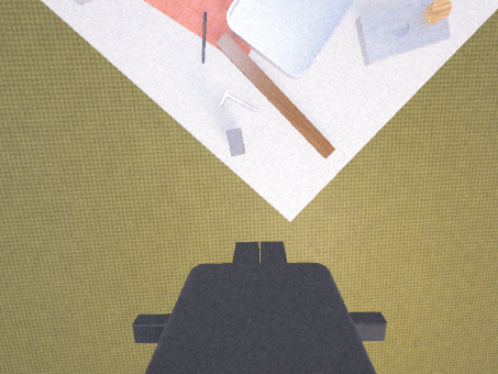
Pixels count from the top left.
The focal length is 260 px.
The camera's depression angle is 77 deg.
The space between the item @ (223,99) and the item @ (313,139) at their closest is 2.0 centimeters.
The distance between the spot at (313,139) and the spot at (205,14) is 23.5 centimeters.
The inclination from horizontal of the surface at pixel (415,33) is 1 deg.
